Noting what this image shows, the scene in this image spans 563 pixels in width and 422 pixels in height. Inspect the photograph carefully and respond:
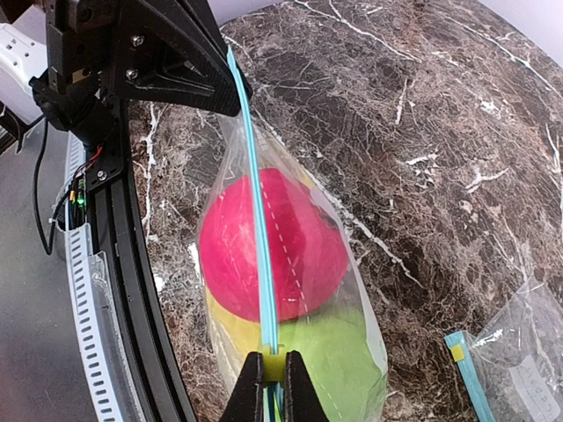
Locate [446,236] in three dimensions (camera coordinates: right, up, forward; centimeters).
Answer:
(16.8, -2.4, 25.9)

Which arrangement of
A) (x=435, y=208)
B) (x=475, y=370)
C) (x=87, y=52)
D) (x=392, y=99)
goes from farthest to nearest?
1. (x=392, y=99)
2. (x=435, y=208)
3. (x=475, y=370)
4. (x=87, y=52)

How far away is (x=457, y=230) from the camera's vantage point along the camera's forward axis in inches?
10.18

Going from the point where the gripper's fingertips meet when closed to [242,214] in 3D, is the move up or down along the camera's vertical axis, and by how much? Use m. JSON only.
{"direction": "up", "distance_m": 0.051}

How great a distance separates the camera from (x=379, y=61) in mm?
367

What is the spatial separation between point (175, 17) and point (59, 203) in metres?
0.382

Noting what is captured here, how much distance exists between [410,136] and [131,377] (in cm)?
40.1

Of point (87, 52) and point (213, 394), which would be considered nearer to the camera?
point (87, 52)

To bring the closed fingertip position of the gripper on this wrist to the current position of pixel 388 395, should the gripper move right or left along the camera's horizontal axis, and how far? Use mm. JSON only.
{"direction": "right", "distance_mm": 99}

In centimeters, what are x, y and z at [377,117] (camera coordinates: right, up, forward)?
(12.3, 11.1, 33.0)

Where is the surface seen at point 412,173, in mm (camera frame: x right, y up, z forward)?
(146, 40, 293)

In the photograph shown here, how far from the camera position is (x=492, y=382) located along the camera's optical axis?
193 millimetres

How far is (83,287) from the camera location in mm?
312

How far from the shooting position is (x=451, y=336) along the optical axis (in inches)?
8.49

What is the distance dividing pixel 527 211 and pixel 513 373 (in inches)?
6.66

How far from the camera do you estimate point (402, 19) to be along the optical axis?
1.322 ft

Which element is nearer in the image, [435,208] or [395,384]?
[395,384]

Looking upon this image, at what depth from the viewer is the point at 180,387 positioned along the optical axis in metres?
0.250

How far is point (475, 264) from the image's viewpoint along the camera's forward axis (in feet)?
0.794

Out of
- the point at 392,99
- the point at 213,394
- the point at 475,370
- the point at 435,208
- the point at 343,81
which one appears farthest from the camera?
the point at 343,81

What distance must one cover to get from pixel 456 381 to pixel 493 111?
0.322 m

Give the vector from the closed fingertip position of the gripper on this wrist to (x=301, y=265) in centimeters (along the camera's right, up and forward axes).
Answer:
(1.2, 2.9, 3.3)

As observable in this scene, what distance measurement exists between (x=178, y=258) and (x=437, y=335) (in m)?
0.266

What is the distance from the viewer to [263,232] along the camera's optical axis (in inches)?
4.14

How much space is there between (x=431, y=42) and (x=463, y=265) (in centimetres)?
34.1

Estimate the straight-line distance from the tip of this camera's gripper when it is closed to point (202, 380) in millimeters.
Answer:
201

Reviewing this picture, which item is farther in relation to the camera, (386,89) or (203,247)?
(386,89)
